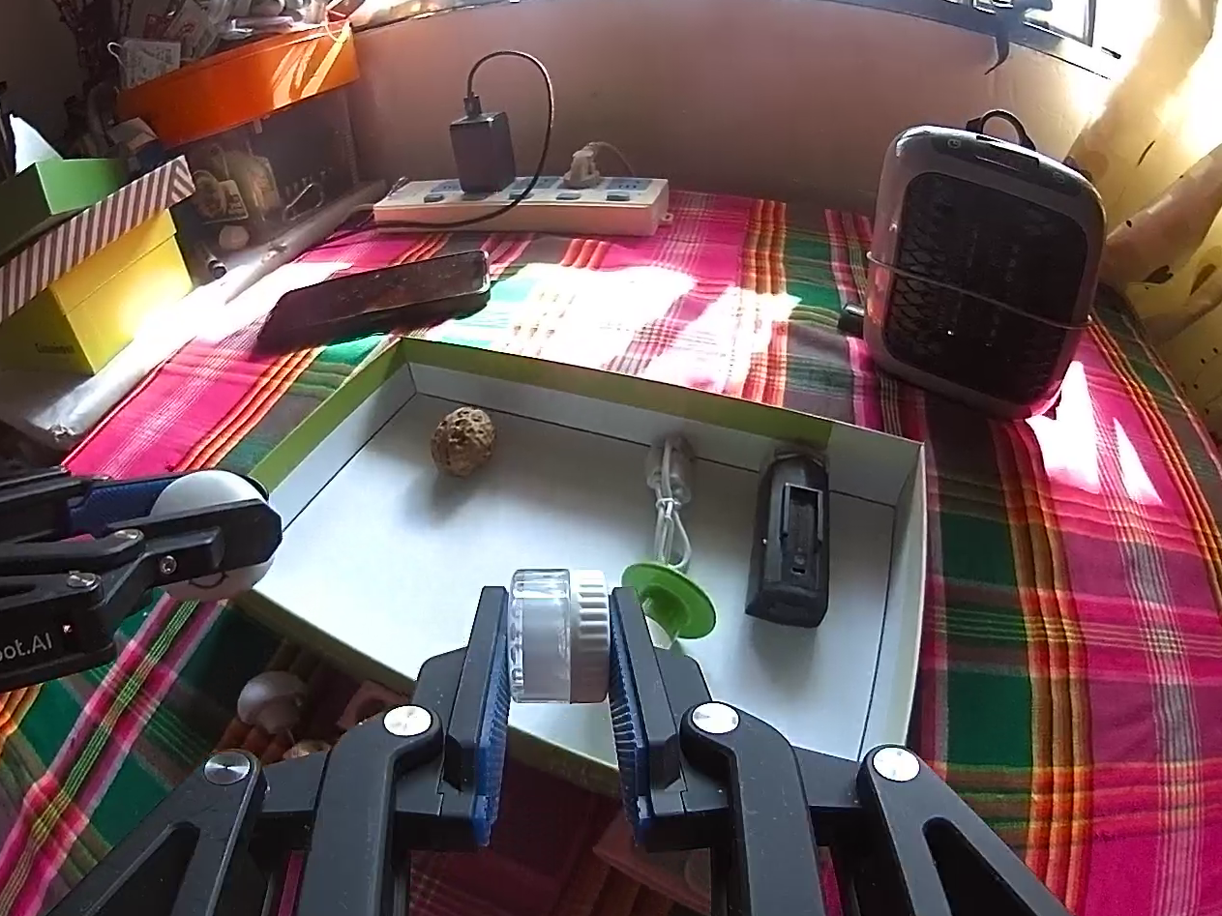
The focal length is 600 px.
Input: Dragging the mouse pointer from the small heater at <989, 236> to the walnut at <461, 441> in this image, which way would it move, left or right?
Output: left
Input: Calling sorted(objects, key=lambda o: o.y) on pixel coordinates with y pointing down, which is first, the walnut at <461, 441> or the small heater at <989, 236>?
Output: the small heater
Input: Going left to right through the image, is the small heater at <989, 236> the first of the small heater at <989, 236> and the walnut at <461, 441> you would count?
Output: no
